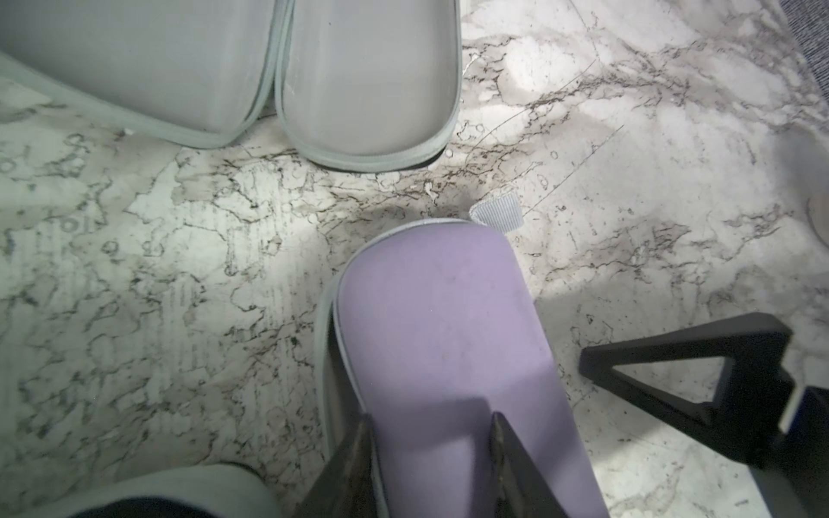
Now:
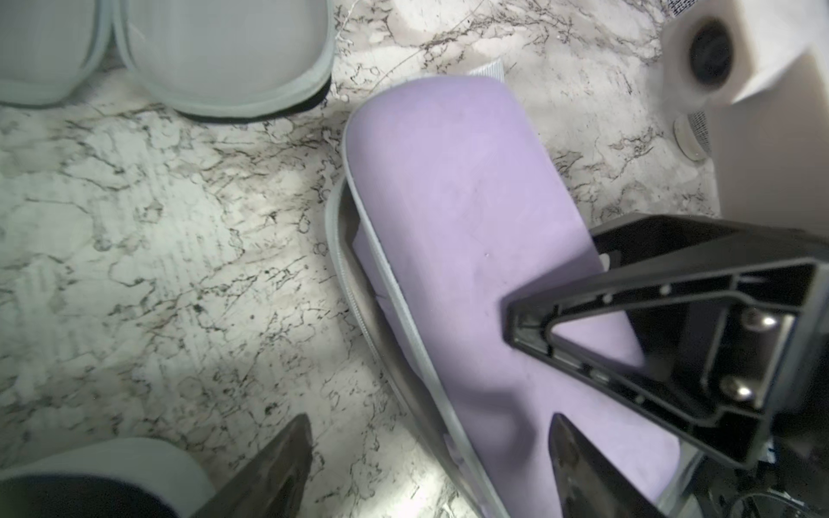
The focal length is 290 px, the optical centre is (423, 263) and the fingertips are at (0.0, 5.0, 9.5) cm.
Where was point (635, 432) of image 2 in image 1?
out of view
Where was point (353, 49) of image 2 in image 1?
[462, 107]
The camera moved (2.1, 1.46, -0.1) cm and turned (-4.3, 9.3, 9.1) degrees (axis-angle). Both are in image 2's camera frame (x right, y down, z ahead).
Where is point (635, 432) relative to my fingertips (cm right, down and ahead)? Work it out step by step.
In image 1: out of view, so can't triangulate
Depth by eye ~ 10.5 cm
Right of the camera ~ 7.7 cm
Down from the camera ~ 5.7 cm
From the fingertips = (right, down, depth) - fingertips = (7.7, 5.7, 10.5) - (0.0, 5.0, 9.5) = (7.7, 0.7, 1.0) cm
Between the fingers? no
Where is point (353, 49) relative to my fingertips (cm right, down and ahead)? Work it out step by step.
In image 1: (462, 107)
Lens distortion: small
Without the rotation = (462, 107) rotated by (4.3, -9.3, -9.1) degrees = (388, 77)
Disparity in x = 388 - 353 = 35 px
Pixels from centre = 388 - 423 = -35 px
Depth = (focal length * move right - pixels from centre * move ahead) / disparity = (290 * 2.1 - (-35) * (-0.1)) / 35 = (609 - 3.5) / 35 = 605.5 / 35 = 17.3 cm
Right of the camera ~ -4.2 cm
Down from the camera ~ -12.0 cm
From the fingertips = (right, down, depth) - fingertips = (-4.2, -12.0, 17.3) - (0.0, 5.0, 9.5) = (-4.2, -17.0, 7.8) cm
Between the fingers? no
